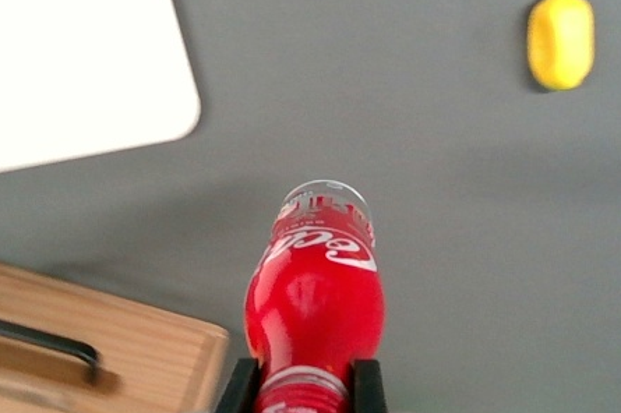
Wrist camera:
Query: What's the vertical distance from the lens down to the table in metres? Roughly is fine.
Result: It's 0.50 m up.
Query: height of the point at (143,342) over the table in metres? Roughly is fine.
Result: Its height is 0.06 m.
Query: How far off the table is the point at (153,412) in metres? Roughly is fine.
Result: It's 0.14 m up.
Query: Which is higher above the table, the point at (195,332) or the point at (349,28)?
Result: The point at (195,332) is higher.
